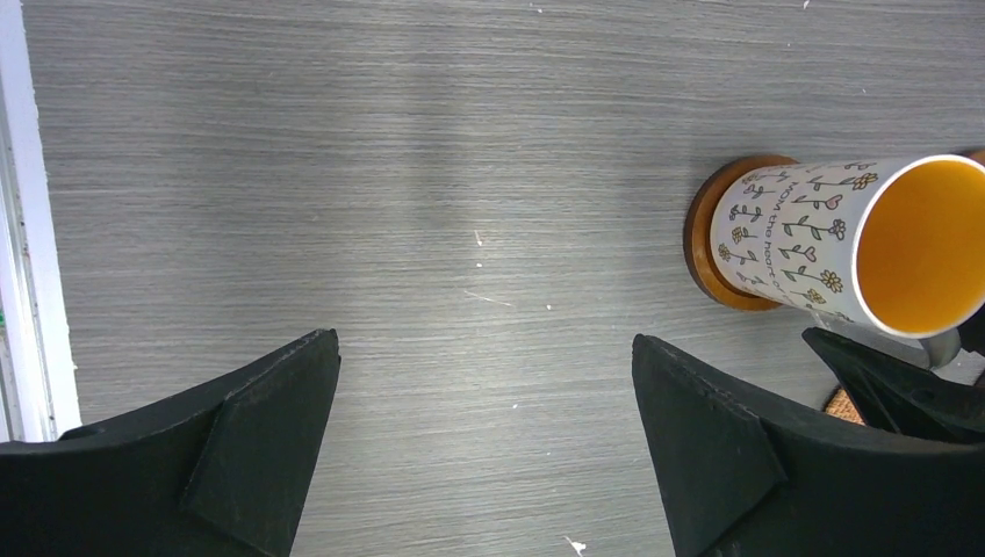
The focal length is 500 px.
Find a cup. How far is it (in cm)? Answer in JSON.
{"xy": [846, 238], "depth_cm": 22.9}
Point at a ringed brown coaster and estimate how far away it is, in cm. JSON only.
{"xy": [723, 293], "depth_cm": 34.7}
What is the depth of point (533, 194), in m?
0.33
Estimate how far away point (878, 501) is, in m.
0.06
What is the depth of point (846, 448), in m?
0.06
